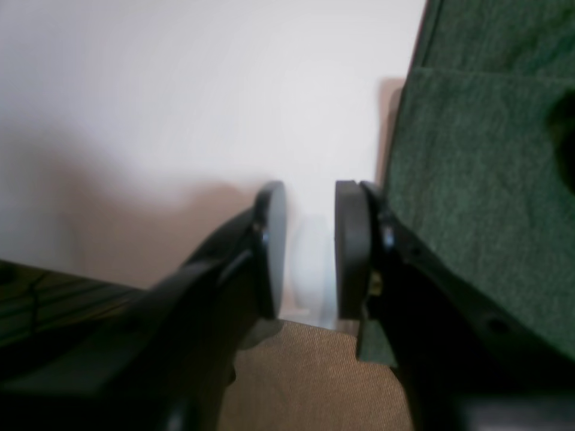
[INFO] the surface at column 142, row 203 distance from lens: 19 cm
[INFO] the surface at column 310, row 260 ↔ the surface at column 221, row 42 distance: 12 cm
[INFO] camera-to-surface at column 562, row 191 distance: 13 cm
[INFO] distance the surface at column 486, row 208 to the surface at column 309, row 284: 9 cm
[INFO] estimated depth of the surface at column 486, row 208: 14 cm
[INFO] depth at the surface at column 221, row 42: 17 cm
